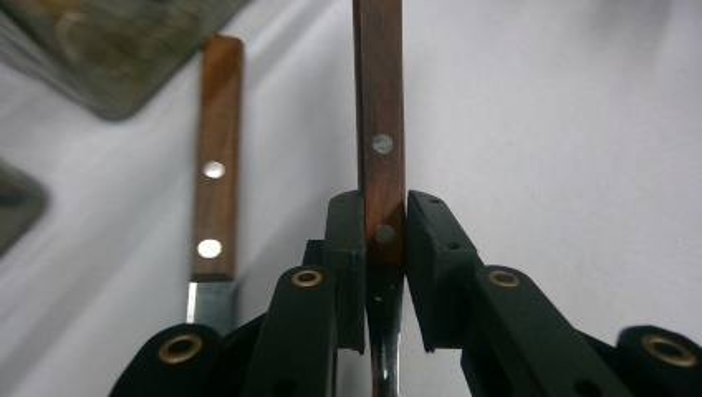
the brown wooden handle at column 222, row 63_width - 1.3 cm
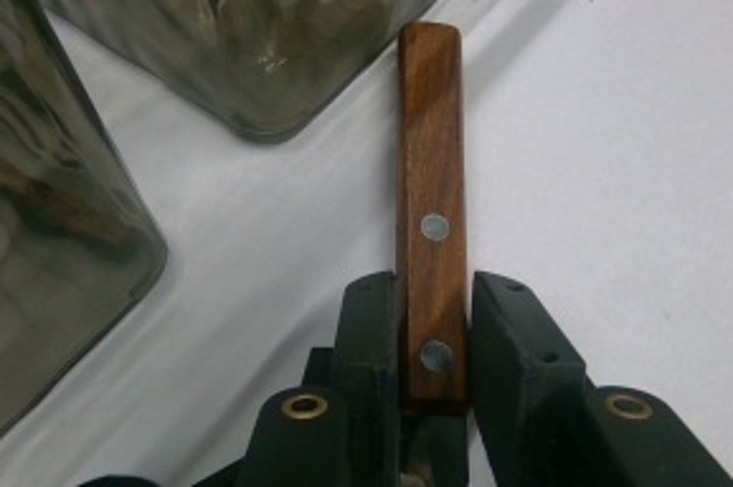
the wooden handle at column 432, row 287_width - 1.1 cm
